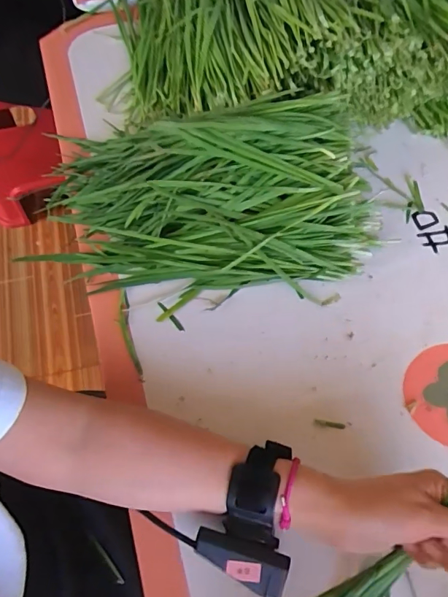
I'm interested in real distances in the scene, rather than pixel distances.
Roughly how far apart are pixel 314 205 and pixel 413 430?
0.223m

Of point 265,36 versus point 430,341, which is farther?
point 265,36

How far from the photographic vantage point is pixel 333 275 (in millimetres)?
446

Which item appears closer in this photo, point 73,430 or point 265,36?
point 73,430

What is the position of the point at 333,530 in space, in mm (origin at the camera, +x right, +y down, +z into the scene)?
(77, 163, 311)

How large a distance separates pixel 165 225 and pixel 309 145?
163 millimetres

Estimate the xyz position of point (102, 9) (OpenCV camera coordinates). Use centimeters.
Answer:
(-17.5, -41.6, 63.8)

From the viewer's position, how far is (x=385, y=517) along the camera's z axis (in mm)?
296

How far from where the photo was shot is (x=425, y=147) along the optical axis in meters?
0.523

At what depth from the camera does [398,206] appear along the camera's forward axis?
49.0cm

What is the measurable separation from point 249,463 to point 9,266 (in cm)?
117.3

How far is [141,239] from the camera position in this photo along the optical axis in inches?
17.79

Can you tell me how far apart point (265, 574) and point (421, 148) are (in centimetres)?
47.2

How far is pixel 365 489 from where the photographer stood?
0.311m

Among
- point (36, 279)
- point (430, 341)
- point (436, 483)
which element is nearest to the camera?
point (436, 483)

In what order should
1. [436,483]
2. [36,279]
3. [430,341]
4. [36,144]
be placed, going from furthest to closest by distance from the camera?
1. [36,279]
2. [36,144]
3. [430,341]
4. [436,483]

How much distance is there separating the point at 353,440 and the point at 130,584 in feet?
0.937

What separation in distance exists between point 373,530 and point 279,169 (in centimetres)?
32.0

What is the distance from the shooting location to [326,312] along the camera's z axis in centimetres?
43.6

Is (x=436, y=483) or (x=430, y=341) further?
(x=430, y=341)

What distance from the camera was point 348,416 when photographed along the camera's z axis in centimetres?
39.7

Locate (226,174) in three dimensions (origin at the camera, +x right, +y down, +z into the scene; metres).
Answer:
(0.003, -0.124, 0.441)

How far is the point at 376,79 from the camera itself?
489mm
